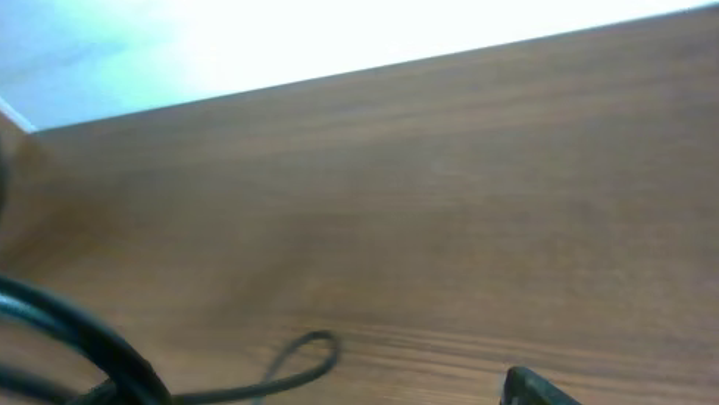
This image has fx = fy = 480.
Along the optical axis, the spot at pixel 416,143 is offset behind the spot at pixel 594,357 by 19.9 cm.
Along the optical axis, the spot at pixel 138,349 is offset behind the spot at pixel 615,340 by 14.6 cm.
Along the optical axis, the spot at pixel 221,323 is offset behind the spot at pixel 400,368 by 9.3 cm.
In this image, the depth of the spot at pixel 297,93 is roughly 70.2 cm.
distance from the spot at pixel 615,340 to the spot at pixel 297,93 is roughly 51.5 cm
The distance separating the spot at pixel 221,323 and the spot at pixel 594,357 is roughly 34.3 cm.
